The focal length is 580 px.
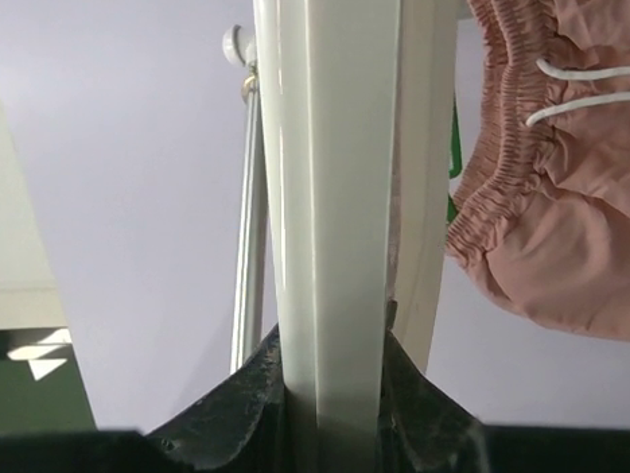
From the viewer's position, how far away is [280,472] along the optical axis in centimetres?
9.5

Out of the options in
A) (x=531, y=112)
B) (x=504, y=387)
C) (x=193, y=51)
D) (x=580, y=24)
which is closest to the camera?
(x=580, y=24)

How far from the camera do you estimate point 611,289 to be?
439 mm

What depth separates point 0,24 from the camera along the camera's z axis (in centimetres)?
54.9

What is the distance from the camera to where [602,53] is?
0.363 m

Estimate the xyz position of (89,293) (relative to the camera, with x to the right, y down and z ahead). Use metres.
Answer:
(-0.256, 0.065, 0.670)

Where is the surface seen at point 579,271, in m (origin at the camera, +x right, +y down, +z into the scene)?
(0.203, 0.027, 0.435)

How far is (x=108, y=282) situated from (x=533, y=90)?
488 mm

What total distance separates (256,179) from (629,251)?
27.8 centimetres

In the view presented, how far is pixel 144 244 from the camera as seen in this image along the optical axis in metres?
0.627

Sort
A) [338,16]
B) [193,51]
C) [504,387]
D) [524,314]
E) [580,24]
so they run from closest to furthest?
[338,16]
[580,24]
[524,314]
[193,51]
[504,387]

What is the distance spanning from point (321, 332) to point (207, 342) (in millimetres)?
599

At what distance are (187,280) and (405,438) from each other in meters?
0.581

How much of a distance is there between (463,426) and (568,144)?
36.3 cm

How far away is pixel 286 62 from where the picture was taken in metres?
0.069

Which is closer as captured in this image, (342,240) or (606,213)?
(342,240)

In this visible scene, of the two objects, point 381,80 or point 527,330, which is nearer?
point 381,80

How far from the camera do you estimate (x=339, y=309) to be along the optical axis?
0.084 meters

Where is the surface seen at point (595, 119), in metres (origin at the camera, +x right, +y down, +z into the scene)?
(0.189, -0.079, 0.386)

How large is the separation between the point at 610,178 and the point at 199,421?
1.283ft

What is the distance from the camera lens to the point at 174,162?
57.5cm

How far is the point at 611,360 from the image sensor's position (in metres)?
0.593

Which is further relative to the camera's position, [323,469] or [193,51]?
[193,51]
